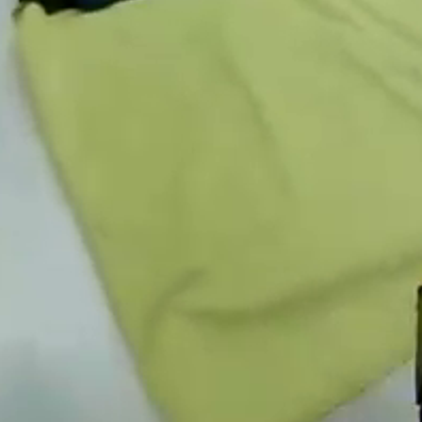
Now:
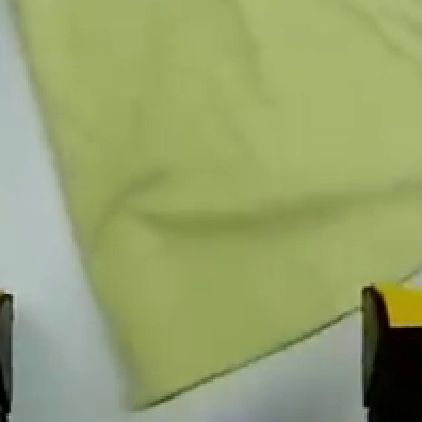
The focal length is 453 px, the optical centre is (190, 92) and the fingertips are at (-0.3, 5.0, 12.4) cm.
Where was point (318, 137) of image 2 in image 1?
[341, 211]
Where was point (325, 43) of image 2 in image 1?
[338, 113]
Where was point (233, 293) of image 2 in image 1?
[275, 372]
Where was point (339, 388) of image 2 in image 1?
out of view
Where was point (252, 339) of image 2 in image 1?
[295, 411]
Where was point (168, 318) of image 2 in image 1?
[217, 402]
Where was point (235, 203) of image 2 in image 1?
[270, 290]
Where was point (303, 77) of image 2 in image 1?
[320, 152]
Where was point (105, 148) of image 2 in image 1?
[143, 254]
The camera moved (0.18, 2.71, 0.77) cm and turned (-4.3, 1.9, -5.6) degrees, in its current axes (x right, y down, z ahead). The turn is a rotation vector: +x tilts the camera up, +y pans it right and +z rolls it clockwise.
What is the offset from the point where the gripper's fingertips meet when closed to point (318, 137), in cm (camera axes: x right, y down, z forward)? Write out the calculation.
Same point in image 1: (341, 211)
Lens distortion: too large to triangulate
Estimated depth ≈ 19.2 cm
Right of the camera ≈ 5.6 cm
Down from the camera ≈ 1.9 cm
Offset = (right, down, depth) - fingertips = (5.6, 1.9, 19.2) - (-0.3, 5.0, 12.4) = (5.9, -3.1, 6.8) cm
Between the fingers? no
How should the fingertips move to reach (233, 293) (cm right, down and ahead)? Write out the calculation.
Same point in image 1: (275, 372)
Lens distortion: too large to triangulate
Estimated depth ≈ 14.8 cm
Right of the camera ≈ 1.5 cm
Down from the camera ≈ 7.0 cm
Offset = (right, down, depth) - fingertips = (1.5, 7.0, 14.8) - (-0.3, 5.0, 12.4) = (1.8, 2.0, 2.4) cm
Between the fingers? no
